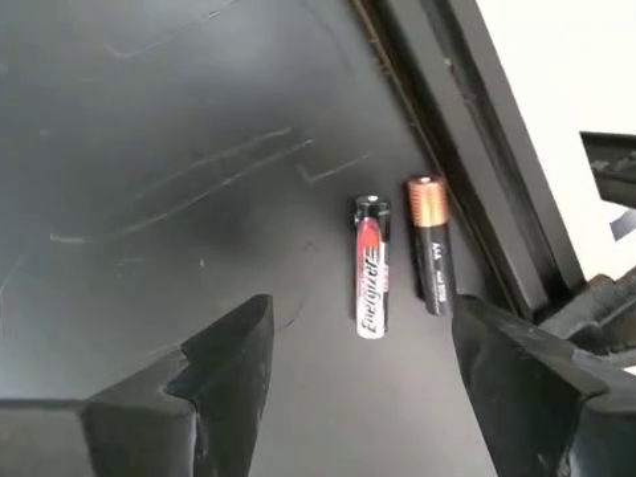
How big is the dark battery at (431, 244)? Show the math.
True size ≈ 4.3 cm
Opposite edges: (426, 176), (438, 315)
Apparent size = √((438 - 426)² + (315 - 176)²) = 140 px
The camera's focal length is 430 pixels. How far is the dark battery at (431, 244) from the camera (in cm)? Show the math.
Depth = focal length · true size / apparent size = 430 · 4.3 / 140 = 13.2 cm
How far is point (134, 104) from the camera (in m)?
0.110
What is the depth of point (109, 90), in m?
0.108
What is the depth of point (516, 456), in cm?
7.7
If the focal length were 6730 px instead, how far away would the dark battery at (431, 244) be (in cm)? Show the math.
Depth = focal length · true size / apparent size = 6730 · 4.3 / 140 = 206.7 cm
